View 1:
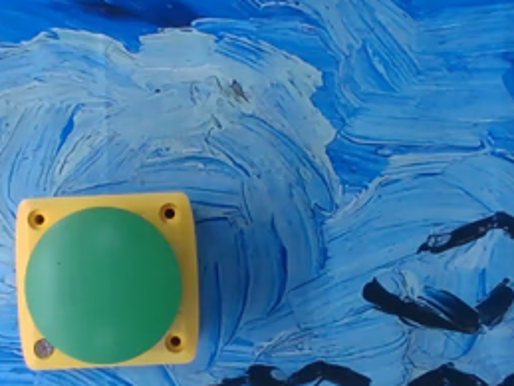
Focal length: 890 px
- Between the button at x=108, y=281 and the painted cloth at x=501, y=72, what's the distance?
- roughly 22.2 cm
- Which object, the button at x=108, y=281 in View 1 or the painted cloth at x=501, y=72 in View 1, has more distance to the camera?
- the painted cloth
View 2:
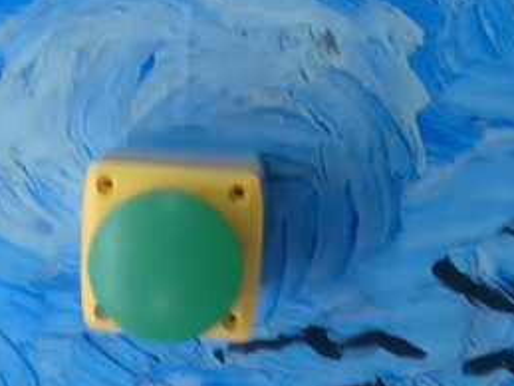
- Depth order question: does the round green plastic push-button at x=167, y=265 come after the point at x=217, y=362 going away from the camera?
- no
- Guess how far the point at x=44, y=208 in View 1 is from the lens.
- roughly 35.5 cm
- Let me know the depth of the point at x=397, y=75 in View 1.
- roughly 43.9 cm
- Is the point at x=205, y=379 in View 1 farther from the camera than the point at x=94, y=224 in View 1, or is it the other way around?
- the point at x=205, y=379 in View 1
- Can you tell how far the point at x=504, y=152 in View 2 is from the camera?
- roughly 41.5 cm
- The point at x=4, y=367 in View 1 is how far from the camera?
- roughly 41.3 cm
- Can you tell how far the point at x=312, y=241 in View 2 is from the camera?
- roughly 42.4 cm
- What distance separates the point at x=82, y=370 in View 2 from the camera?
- roughly 43.6 cm
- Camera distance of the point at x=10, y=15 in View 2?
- roughly 40.9 cm
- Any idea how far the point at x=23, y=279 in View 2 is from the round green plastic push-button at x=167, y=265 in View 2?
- roughly 12.4 cm
